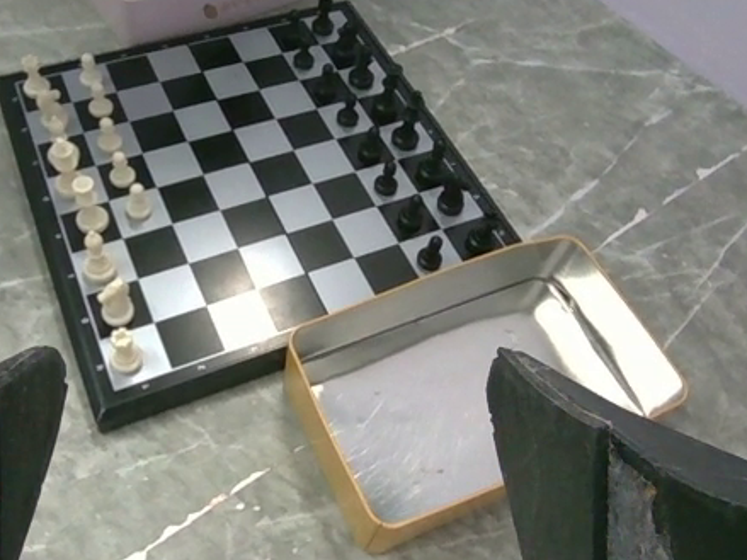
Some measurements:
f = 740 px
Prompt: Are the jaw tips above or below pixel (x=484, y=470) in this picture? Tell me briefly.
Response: The jaw tips appear above pixel (x=484, y=470) in the picture.

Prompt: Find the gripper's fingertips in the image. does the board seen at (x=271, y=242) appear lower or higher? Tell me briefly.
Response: The board seen at (x=271, y=242) is higher in the image.

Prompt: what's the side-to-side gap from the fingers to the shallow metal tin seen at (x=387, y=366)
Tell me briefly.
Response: Maybe 5.5 centimetres to the right.

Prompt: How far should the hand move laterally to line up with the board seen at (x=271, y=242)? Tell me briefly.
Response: Looks like 1.5 centimetres to the left.

